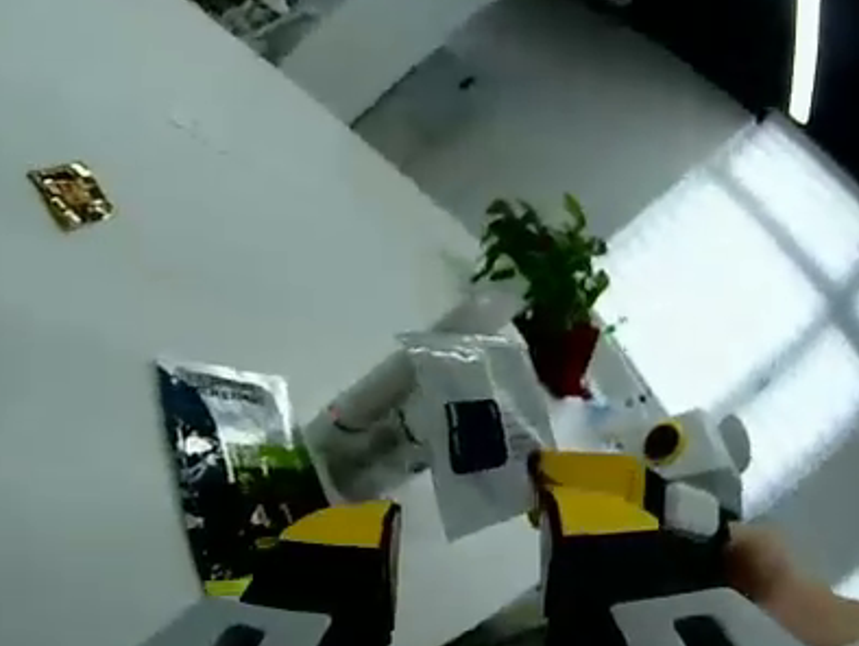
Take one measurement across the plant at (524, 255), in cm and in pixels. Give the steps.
Physical size ≈ 31.2 cm
Endpoints: (482, 247), (602, 270)
Apparent size = √((602 - 482)² + (270 - 247)²) = 122 px
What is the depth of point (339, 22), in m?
2.46
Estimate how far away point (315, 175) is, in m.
0.76
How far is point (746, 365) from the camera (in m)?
2.05
